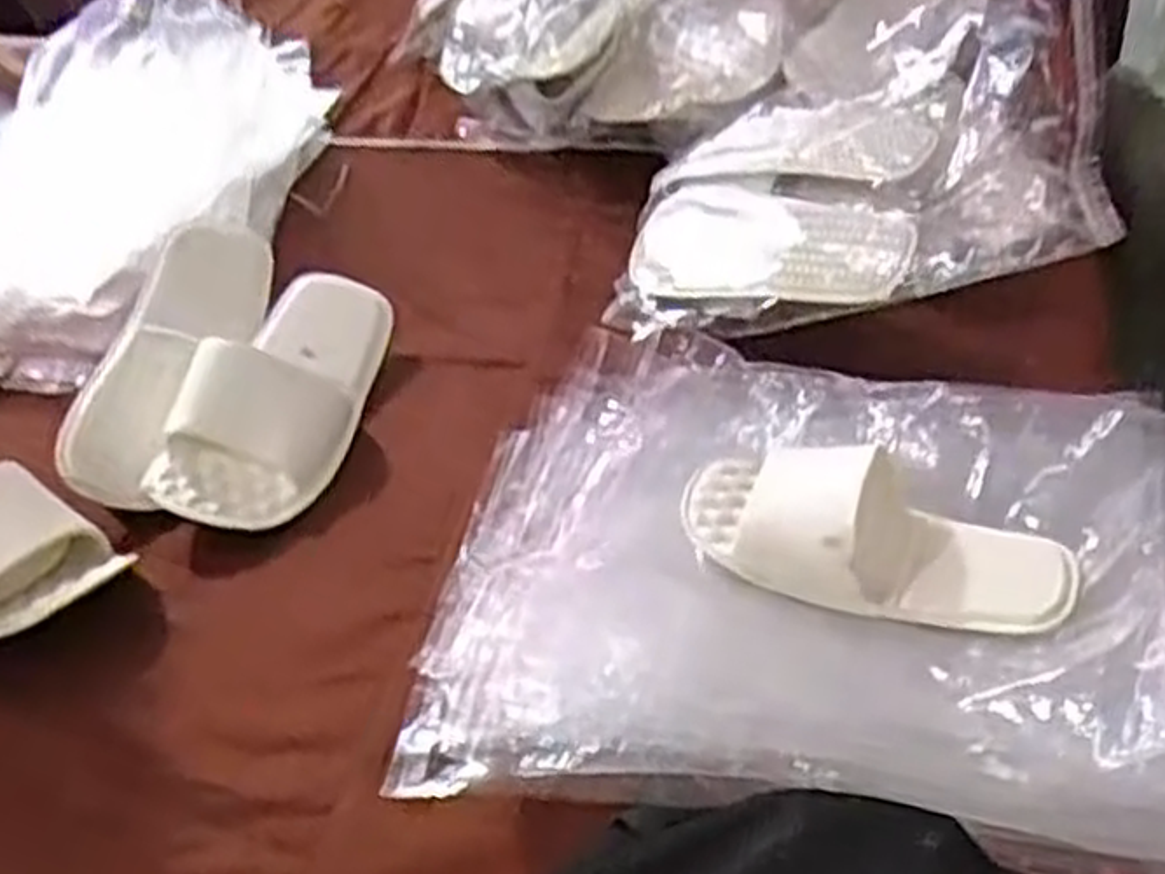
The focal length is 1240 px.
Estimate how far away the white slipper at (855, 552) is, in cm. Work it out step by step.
Edges: (682, 496), (1080, 577)
Physical span across the view ≈ 23.6 cm
Span in the image = sqrt((1080 - 682)^2 + (577 - 496)^2) = 406 px
Depth = focal length * physical span / span in the image = 1240 * 23.6 / 406 = 72.1 cm
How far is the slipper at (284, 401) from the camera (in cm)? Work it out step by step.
Edges: (327, 274), (219, 529)
Physical span across the view ≈ 18.4 cm
Span in the image = sqrt((327 - 219)^2 + (529 - 274)^2) = 277 px
Depth = focal length * physical span / span in the image = 1240 * 18.4 / 277 = 82.4 cm
